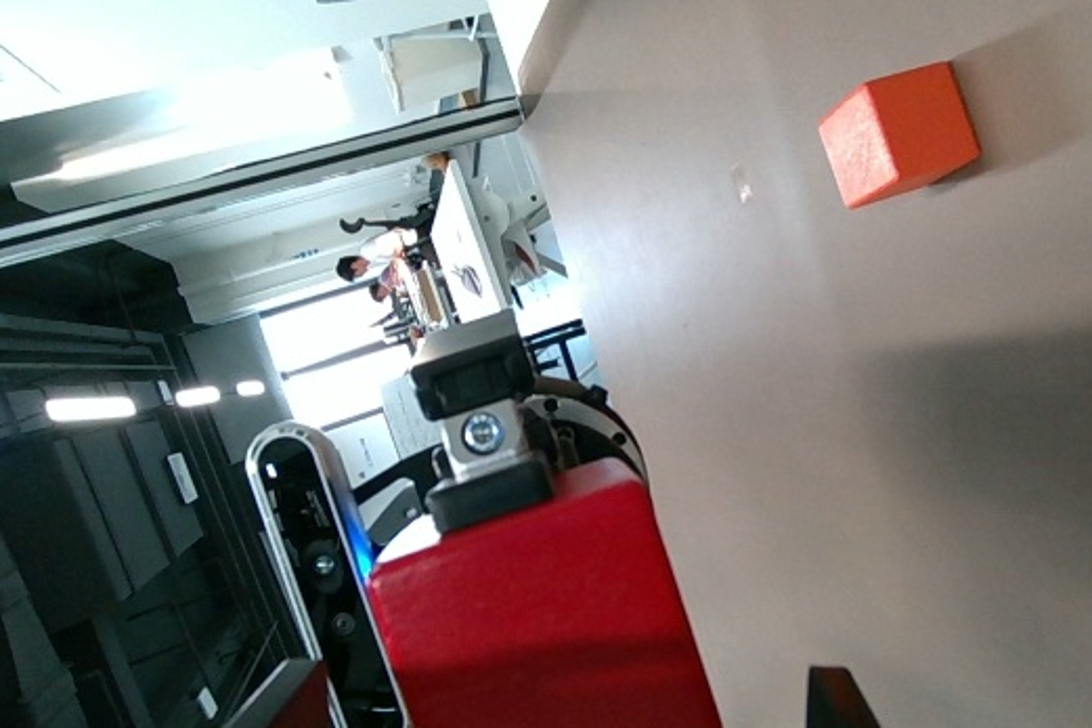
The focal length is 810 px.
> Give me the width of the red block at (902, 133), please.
2.6 in
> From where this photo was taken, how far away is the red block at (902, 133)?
14.4 in
